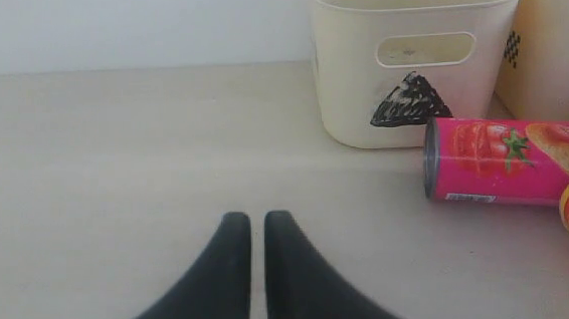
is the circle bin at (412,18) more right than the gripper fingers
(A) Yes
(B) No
A
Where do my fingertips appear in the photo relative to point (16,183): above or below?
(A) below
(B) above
A
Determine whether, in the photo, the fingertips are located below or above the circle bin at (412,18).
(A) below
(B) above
A
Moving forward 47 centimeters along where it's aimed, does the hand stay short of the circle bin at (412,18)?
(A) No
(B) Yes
A
